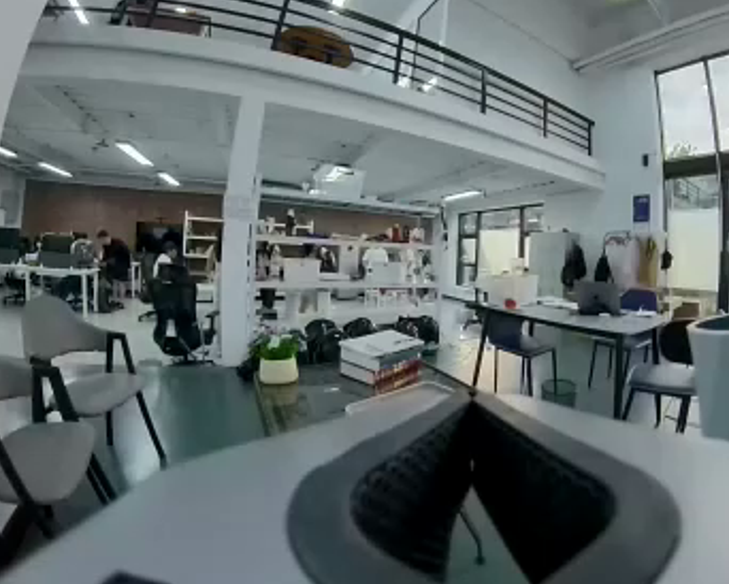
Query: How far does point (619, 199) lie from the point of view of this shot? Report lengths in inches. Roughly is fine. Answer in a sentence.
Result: In this image, the depth of point (619, 199) is roughly 151 in.
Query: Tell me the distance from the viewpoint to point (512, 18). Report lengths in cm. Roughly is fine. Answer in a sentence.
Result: Relative to the camera, point (512, 18) sits at a depth of 347 cm.
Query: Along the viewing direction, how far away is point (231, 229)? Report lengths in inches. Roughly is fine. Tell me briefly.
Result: In camera coordinates, point (231, 229) has a depth of 110 in.
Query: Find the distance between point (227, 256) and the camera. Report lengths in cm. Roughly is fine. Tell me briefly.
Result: Point (227, 256) is at a depth of 283 cm.
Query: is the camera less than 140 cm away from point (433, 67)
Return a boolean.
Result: False
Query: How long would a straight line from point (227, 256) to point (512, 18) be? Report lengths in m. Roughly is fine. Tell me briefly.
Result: Straight-line distance, point (227, 256) to point (512, 18): 5.11 m.
